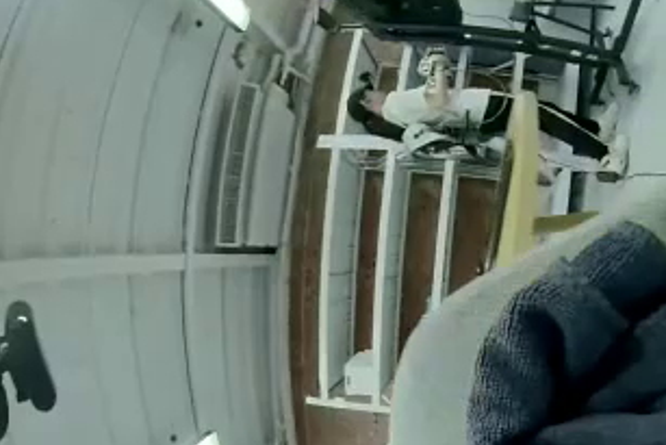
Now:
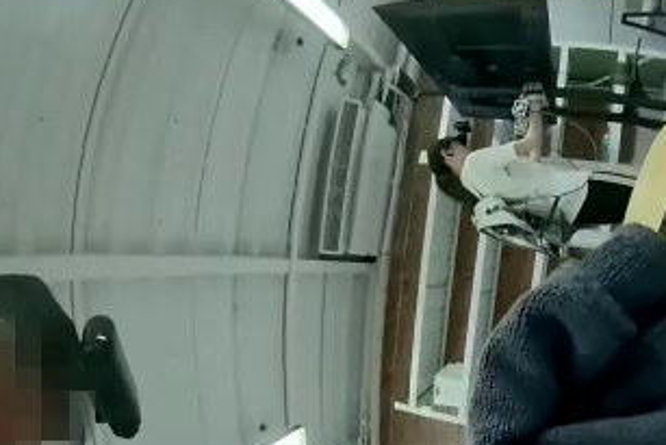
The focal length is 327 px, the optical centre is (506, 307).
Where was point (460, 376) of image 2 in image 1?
[370, 363]
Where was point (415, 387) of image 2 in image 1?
[326, 380]
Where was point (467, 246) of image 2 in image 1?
[369, 232]
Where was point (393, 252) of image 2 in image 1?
[294, 242]
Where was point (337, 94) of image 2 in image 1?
[234, 78]
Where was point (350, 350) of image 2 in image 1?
[256, 348]
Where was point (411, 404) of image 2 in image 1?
[323, 398]
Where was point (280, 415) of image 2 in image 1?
[190, 422]
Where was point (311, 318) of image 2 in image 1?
[212, 316]
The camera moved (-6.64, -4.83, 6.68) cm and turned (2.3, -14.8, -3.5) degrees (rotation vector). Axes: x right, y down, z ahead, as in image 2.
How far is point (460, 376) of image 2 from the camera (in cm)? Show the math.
Same point in image 1: (370, 363)
Lens distortion: small
Corrected for the turn = (370, 363) rotated by (-2.3, 14.8, 3.5) degrees = (457, 367)
Disparity in y = 367 - 376 = -9 px, too small to triangulate
Depth by eye: about 240.1 cm
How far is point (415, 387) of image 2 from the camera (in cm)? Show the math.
Same point in image 1: (326, 380)
Lens distortion: too large to triangulate
Depth by eye: about 243.8 cm
